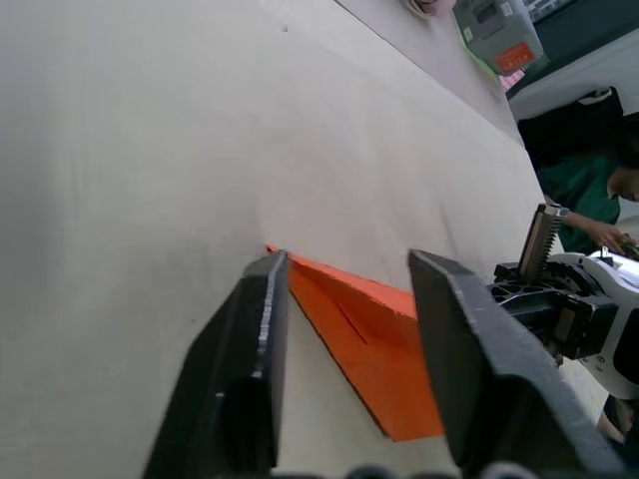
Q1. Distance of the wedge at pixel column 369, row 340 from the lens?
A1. Around 161 mm

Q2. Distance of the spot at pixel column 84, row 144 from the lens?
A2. Around 117 mm

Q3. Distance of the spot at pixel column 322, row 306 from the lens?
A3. Around 159 mm

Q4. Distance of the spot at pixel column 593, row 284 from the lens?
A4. Around 225 mm

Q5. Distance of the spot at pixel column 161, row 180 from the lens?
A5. Around 132 mm

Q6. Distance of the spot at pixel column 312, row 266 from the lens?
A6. Around 156 mm

